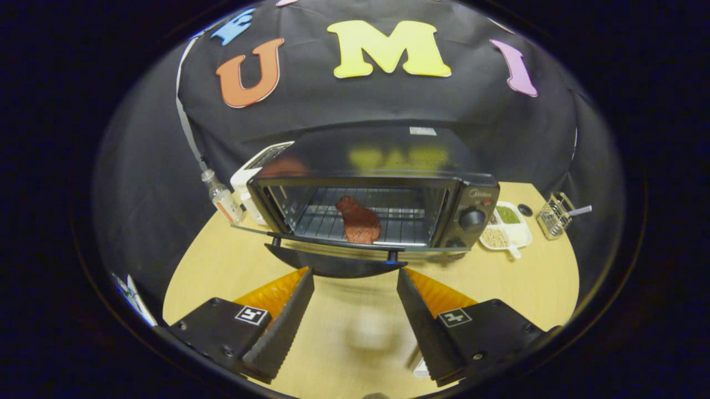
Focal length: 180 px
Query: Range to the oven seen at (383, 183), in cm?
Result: 18.7 centimeters.
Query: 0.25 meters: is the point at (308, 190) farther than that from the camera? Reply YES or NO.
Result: YES.
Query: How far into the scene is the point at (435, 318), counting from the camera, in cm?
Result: 7.0 centimeters.
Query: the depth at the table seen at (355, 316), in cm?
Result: 22.3 centimeters.
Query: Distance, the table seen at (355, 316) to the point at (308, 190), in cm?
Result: 29.2 centimeters.
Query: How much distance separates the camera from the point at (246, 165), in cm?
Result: 38.2 centimeters.
